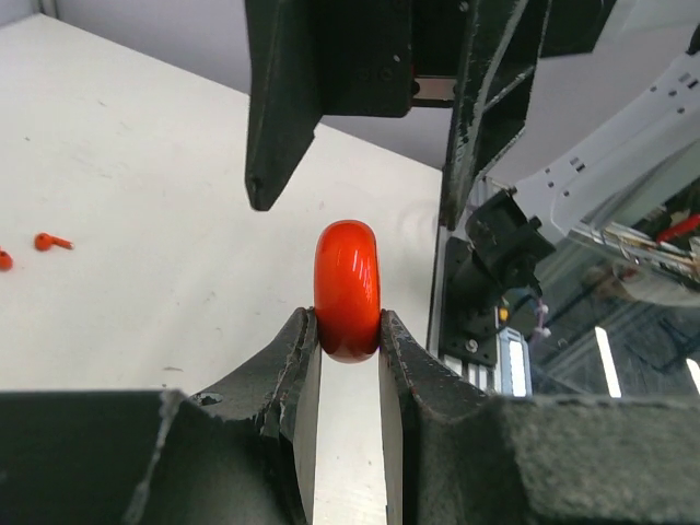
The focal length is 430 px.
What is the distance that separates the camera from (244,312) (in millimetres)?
439

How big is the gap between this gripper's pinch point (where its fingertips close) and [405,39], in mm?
110

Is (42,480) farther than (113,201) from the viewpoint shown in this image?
No

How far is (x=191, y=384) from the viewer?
1.230ft

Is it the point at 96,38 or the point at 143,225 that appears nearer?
the point at 143,225

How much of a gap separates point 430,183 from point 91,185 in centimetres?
47.9

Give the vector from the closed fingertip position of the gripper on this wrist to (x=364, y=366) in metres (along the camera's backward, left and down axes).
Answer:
(-0.290, -0.015, 0.085)

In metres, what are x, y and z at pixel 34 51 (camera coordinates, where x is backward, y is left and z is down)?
(-0.605, 0.450, -0.306)

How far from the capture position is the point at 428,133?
72.7 cm

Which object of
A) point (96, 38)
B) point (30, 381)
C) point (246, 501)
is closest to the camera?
point (246, 501)

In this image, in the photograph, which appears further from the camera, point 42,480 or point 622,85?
point 622,85

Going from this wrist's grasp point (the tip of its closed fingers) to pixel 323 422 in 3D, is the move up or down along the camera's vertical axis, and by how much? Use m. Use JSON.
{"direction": "down", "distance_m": 0.124}

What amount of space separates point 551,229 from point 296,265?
0.905 ft

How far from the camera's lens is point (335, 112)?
19.3cm

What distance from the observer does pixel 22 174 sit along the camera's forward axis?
1.518 ft

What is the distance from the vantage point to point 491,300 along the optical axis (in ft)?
1.672

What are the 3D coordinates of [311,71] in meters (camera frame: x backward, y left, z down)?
(-0.169, 0.016, -0.077)

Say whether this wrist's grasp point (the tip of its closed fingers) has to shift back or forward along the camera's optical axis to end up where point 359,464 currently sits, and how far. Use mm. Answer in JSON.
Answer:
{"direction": "forward", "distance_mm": 225}

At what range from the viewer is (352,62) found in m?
0.177

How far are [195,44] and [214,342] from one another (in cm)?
53.8

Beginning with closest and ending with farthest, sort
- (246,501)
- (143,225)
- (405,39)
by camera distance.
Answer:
(246,501)
(405,39)
(143,225)

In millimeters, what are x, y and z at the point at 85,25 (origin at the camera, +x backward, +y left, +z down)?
(-709, 443, -403)

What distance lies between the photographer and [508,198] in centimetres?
45.4

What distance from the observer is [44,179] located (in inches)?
18.42

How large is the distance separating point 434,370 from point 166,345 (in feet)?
1.167

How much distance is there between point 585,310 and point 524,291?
1.396 feet

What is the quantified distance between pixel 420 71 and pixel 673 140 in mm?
312
